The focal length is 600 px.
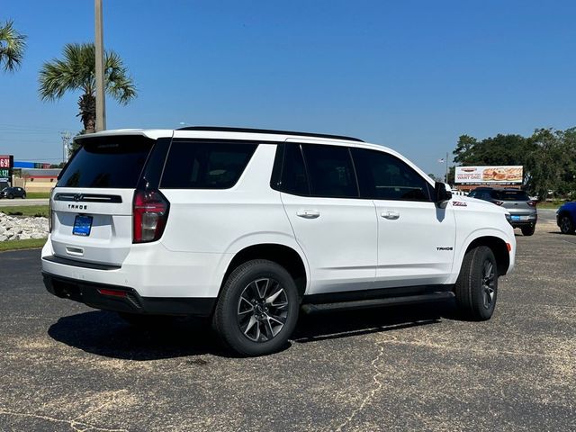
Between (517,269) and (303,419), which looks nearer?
(303,419)

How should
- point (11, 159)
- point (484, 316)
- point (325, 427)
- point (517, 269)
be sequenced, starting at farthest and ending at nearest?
point (11, 159)
point (517, 269)
point (484, 316)
point (325, 427)

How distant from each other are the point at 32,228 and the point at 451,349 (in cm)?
1691

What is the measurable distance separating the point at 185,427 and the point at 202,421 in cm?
12

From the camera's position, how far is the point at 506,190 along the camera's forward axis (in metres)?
21.5

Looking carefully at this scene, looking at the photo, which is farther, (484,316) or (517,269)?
(517,269)

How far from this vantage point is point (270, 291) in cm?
526

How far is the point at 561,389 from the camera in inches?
176

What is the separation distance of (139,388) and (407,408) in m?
1.92

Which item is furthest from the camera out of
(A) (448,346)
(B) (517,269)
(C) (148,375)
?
(B) (517,269)

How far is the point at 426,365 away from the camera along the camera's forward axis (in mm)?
4988

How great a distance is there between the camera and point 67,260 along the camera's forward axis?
519 cm

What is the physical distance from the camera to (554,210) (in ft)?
180

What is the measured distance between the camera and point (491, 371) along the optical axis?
4.86 metres

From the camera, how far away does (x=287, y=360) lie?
16.8ft

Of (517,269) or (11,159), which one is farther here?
(11,159)

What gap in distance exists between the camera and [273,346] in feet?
17.3

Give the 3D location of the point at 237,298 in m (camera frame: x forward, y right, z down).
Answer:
(4.99, -0.43, 0.69)

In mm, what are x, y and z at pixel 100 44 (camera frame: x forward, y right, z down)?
(13281, -4176, -3816)

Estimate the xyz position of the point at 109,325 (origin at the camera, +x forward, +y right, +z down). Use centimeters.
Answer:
(643, -192, 118)

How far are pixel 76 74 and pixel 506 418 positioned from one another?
17798 millimetres

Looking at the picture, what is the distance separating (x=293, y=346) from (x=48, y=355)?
7.18 feet

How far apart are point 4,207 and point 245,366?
37461 millimetres
